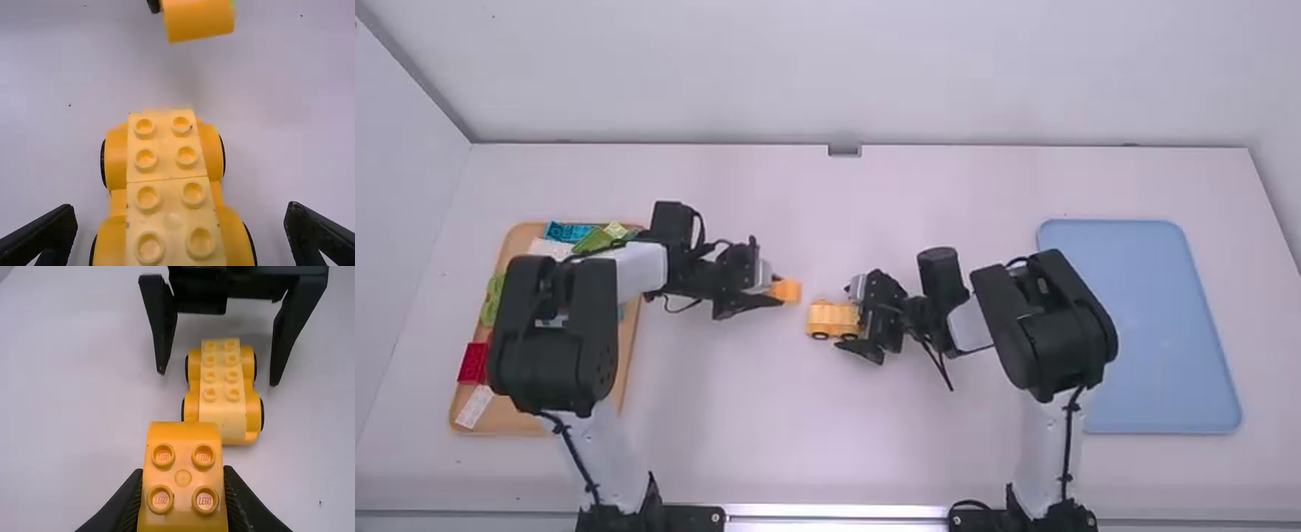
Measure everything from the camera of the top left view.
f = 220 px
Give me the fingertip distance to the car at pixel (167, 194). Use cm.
2.0 cm

